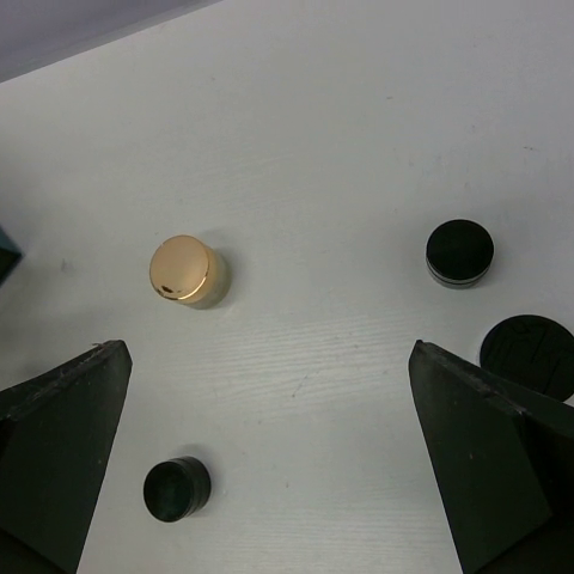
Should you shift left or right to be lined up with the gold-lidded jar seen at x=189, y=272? left
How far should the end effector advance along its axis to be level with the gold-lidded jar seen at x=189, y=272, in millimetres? 175
